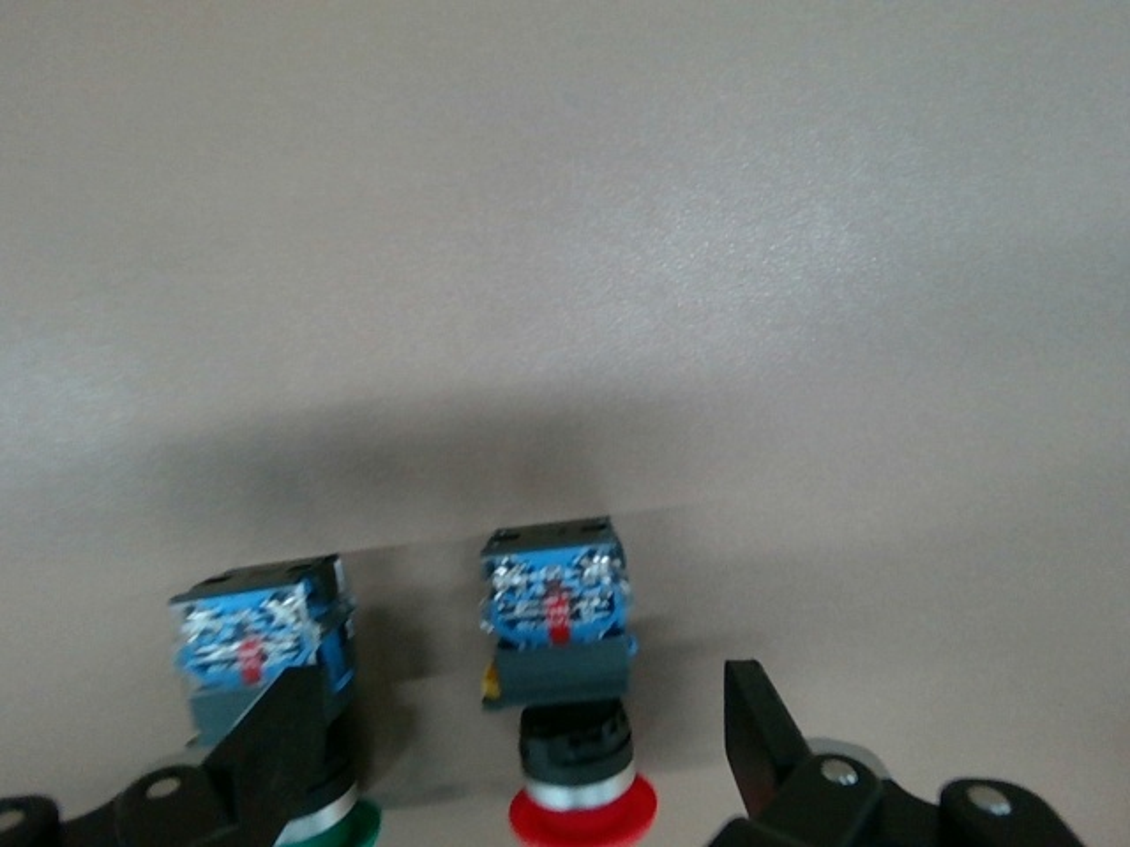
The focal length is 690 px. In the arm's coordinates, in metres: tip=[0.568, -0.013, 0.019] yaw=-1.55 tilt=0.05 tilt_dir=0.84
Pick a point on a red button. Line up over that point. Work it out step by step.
Red button: at (569, 697)
Spot straight below the gripper: (525, 666)
Offset right in the image ≈ 0.011 m
Offset up in the image ≈ -0.007 m
Image right, in the arm's axes = (cos(yaw), sin(yaw)) = (cos(-1.55), sin(-1.55)) = (0.021, -1.000)
Image up, in the arm's axes = (-sin(yaw), cos(yaw)) = (1.000, 0.021)
Move = offset right × image right + offset up × image up = 0.011 × (0.021, -1.000) + (-0.007) × (1.000, 0.021) = (-0.007, -0.011) m
Target = tip + move = (0.568, -0.013) + (-0.007, -0.011) = (0.561, -0.024) m
Length of the move = √((-0.007)² + (-0.011)²) = 0.013 m
Lined up before moving (within 0.02 m)? 0.013 < 0.02, so yes
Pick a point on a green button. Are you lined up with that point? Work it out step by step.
Green button: at (265, 662)
Spot straight below the gripper: (525, 666)
Offset right in the image ≈ -0.065 m
Offset up in the image ≈ 0.001 m
Image right, in the arm's axes = (cos(yaw), sin(yaw)) = (cos(-1.55), sin(-1.55)) = (0.021, -1.000)
Image up, in the arm's axes = (-sin(yaw), cos(yaw)) = (1.000, 0.021)
Move = offset right × image right + offset up × image up = -0.065 × (0.021, -1.000) + 0.001 × (1.000, 0.021) = (0.000, 0.065) m
Target = tip + move = (0.568, -0.013) + (0.000, 0.065) = (0.568, 0.052) m
Length of the move = √(0.000² + 0.065²) = 0.065 m
Lined up (within 0.02 m)? 0.065 ≥ 0.02, so no
